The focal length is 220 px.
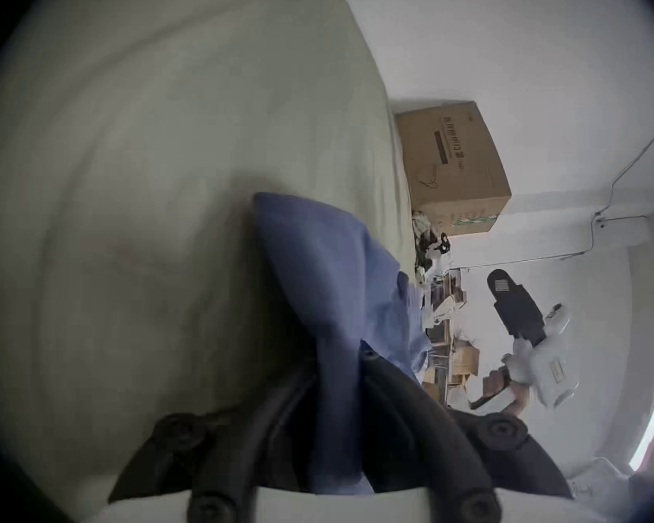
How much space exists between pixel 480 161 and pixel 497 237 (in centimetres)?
257.7

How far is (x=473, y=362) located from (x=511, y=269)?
154.9 cm

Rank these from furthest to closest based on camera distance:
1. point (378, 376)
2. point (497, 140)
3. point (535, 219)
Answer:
point (535, 219), point (497, 140), point (378, 376)

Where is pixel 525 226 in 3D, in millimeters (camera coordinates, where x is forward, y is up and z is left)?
(2227, 459, -2764)

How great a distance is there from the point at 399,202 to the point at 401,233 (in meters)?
0.089

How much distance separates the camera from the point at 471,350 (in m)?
2.425

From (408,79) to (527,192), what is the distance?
189.5 centimetres

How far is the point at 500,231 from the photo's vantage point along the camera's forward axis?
2.437 metres

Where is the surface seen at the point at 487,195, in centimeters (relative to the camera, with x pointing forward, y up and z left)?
(75.9, 27.9, -68.8)

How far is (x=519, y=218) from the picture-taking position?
1.989 meters

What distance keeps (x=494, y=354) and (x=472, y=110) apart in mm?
3030

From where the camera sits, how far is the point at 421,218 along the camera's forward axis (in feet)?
2.933

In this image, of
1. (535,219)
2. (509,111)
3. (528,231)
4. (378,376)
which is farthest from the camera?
(528,231)

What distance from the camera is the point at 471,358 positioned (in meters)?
2.394

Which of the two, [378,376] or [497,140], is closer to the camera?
[378,376]

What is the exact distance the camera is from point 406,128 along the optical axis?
98.1 cm

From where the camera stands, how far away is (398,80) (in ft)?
2.593

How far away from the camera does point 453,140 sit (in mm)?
860

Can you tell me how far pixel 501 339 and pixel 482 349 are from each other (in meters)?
0.319

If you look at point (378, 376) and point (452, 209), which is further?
point (452, 209)

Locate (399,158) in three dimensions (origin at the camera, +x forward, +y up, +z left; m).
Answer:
(0.712, 0.369, -0.257)

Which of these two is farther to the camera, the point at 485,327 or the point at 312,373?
the point at 485,327

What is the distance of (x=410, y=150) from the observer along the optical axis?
37.59 inches
